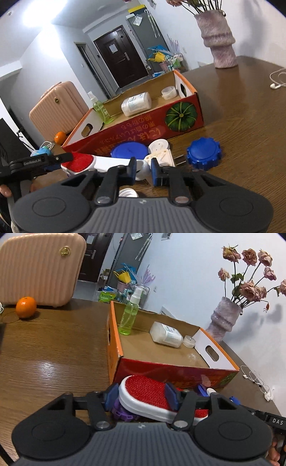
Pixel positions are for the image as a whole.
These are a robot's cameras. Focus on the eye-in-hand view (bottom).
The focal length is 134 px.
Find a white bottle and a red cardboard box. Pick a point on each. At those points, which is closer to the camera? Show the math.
White bottle: at (166, 337), depth ≈ 35.6 cm
Red cardboard box: at (171, 374), depth ≈ 20.4 cm
Compare the depths: 20.4 < 35.6
Answer: red cardboard box
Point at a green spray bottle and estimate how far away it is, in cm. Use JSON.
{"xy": [129, 313], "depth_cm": 31.5}
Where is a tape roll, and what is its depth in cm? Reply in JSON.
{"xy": [189, 341], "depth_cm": 42.7}
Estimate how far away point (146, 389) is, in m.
0.165
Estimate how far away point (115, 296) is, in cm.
245.0
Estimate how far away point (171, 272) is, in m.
1.437
